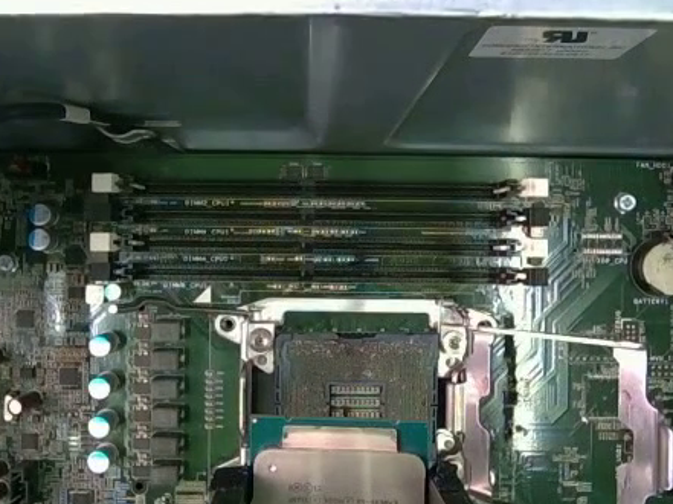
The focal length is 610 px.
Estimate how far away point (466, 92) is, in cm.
14.8
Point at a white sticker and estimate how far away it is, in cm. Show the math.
Location: (563, 43)
Opposite edges: (478, 41), (638, 44)
Size in the image = √((638 - 478)² + (44 - 41)²) = 160 px
Actual size ≈ 3.0 cm
Depth = focal length · actual size / size in the image = 610 · 3.0 / 160 = 11.4 cm
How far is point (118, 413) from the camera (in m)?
0.221
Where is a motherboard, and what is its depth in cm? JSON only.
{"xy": [122, 306], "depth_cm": 22.2}
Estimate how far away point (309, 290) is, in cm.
22.1
